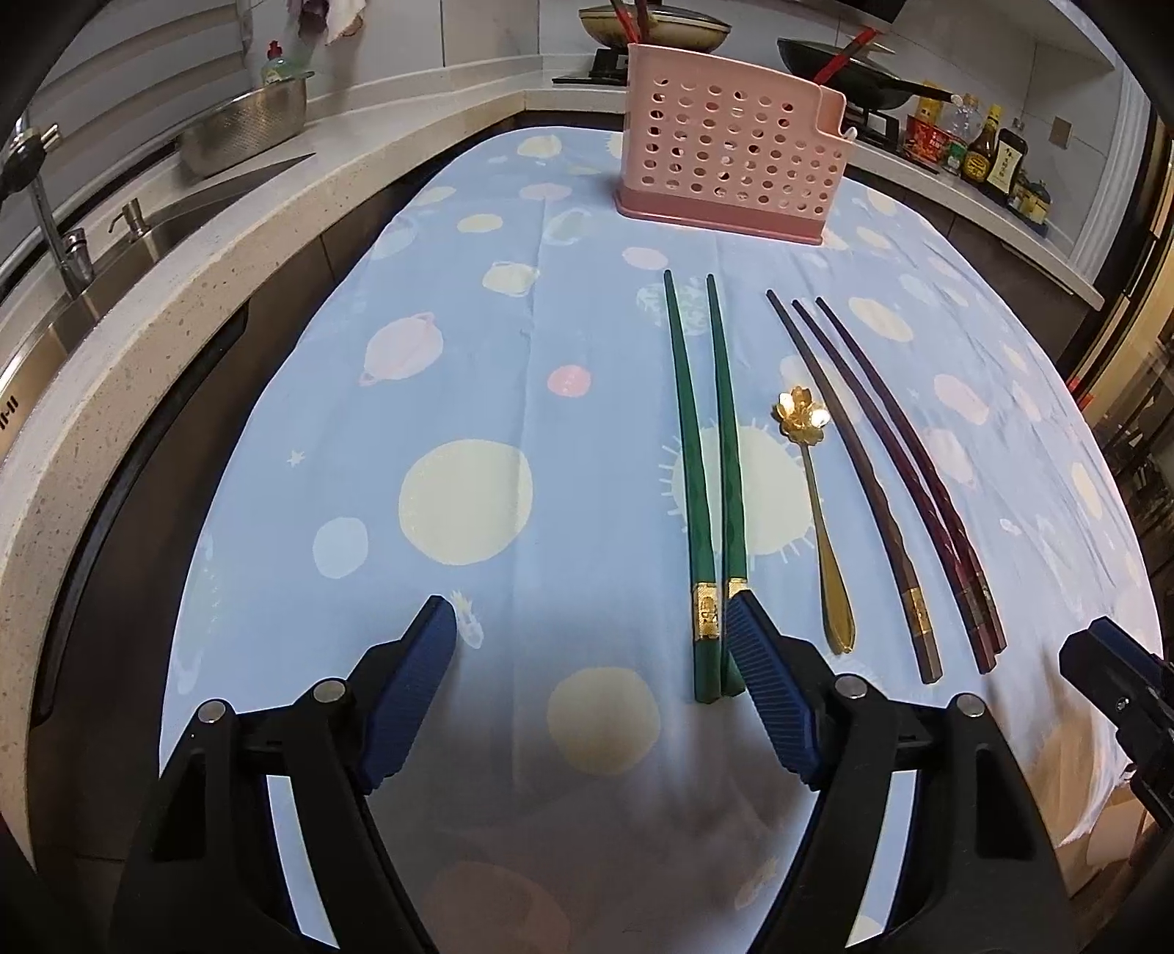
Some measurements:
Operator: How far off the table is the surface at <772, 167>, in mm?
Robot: 59
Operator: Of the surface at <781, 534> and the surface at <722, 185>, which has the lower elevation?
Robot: surface at <781, 534>
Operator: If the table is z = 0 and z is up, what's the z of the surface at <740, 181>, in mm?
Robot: 42
